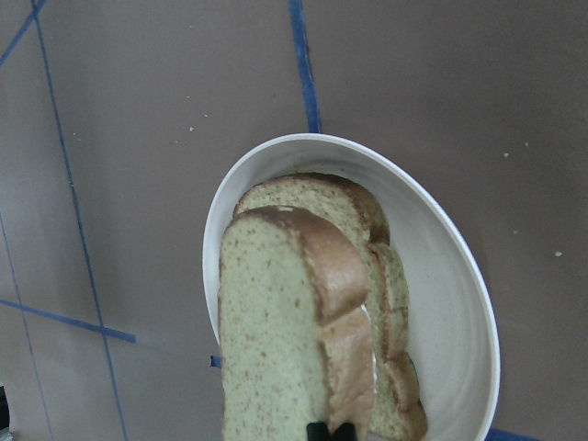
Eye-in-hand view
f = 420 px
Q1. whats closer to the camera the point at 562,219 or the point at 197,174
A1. the point at 562,219

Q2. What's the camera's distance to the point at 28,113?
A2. about 59.8 cm

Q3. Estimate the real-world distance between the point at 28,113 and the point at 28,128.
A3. about 2.3 cm

